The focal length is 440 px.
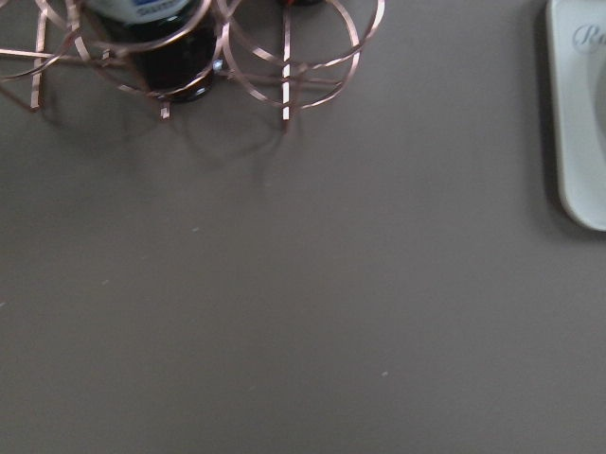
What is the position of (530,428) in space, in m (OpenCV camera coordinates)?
(0.179, 0.157, 0.345)

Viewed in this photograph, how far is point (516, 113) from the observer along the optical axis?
1.184 feet

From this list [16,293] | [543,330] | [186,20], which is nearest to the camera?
[186,20]

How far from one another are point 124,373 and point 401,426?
0.672 ft

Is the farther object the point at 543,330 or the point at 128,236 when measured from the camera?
the point at 543,330

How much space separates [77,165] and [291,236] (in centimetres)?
15.9

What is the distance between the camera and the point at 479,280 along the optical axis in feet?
1.137

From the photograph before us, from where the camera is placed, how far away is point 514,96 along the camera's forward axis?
36.2 cm

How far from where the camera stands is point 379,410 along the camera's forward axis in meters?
0.328

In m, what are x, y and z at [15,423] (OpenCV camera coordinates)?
(-0.193, 0.130, 0.293)

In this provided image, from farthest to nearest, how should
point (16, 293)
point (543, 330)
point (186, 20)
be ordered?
point (543, 330), point (16, 293), point (186, 20)

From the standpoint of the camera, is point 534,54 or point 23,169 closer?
point 23,169

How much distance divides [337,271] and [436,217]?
0.090 meters

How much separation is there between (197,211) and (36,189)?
11.0 cm

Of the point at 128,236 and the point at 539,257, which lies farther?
the point at 539,257

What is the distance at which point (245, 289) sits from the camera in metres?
0.320

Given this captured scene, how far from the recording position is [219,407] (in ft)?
1.023

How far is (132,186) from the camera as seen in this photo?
1.026ft

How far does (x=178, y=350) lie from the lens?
31.0 cm

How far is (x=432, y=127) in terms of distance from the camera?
0.349 meters

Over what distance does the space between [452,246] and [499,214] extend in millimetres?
48

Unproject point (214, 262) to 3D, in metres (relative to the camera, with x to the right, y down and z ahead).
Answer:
(-0.064, 0.024, 0.318)

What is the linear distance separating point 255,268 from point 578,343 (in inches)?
10.54
